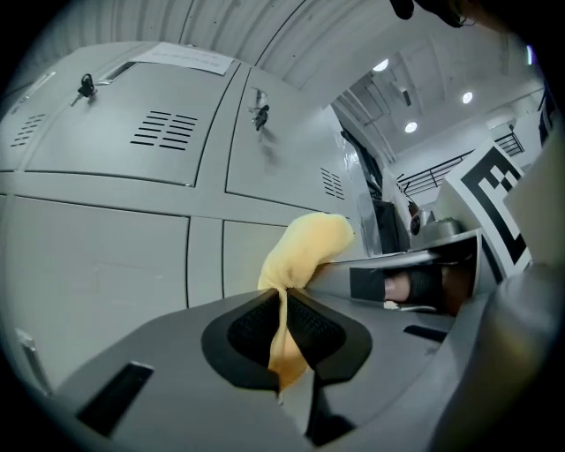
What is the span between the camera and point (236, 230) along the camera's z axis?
13.1cm

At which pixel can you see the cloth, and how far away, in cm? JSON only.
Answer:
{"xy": [305, 252], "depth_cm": 10.0}

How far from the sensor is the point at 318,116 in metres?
0.348

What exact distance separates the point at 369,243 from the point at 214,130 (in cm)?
60.4

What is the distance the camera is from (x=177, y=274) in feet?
0.300

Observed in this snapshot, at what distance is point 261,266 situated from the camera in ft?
0.448

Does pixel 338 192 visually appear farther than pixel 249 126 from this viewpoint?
Yes

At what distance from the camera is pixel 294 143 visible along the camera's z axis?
0.747 feet

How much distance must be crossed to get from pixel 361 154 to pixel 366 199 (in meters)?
4.154

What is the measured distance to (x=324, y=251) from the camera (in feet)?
0.328

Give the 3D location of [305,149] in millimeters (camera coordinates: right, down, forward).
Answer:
(46, -146, 242)

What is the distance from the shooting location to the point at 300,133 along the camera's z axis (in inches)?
9.89

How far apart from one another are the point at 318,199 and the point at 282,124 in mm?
166

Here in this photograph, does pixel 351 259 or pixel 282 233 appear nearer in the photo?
pixel 282 233

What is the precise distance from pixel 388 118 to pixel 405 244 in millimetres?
4879

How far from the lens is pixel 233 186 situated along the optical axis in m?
0.140

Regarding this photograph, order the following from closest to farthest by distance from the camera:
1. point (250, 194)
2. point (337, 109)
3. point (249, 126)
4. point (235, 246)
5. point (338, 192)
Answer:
point (235, 246) < point (250, 194) < point (249, 126) < point (338, 192) < point (337, 109)

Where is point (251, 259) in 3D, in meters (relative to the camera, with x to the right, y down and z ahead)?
(-0.031, 0.037, 0.132)
